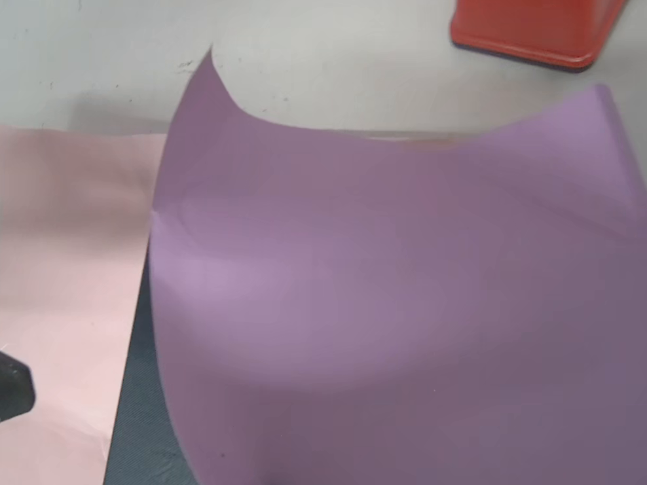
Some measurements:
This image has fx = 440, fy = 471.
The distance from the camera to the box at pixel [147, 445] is 16.1 centimetres.
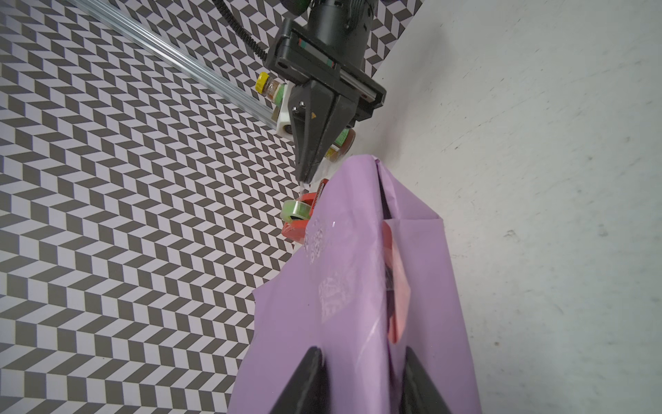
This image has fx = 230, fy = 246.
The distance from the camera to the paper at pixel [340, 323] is 9.0 centimetres.
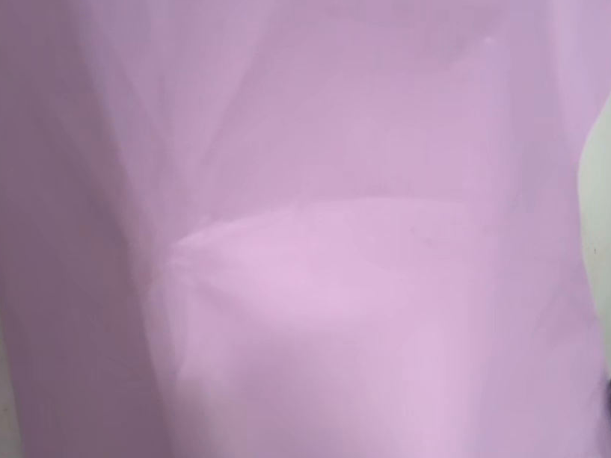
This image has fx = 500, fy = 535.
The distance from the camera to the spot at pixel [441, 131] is 8.2 centimetres.
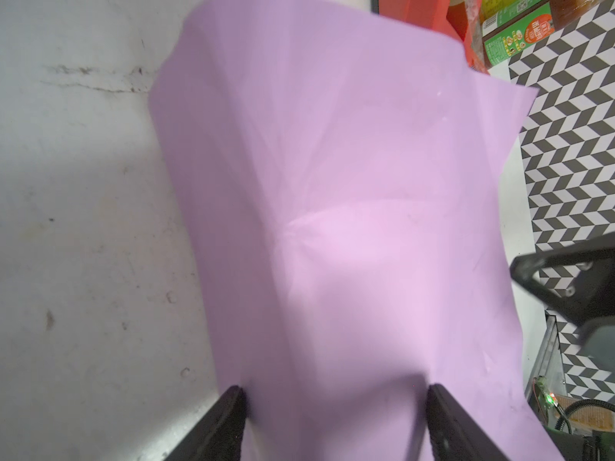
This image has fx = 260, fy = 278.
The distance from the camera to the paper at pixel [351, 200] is 6.7 centimetres.
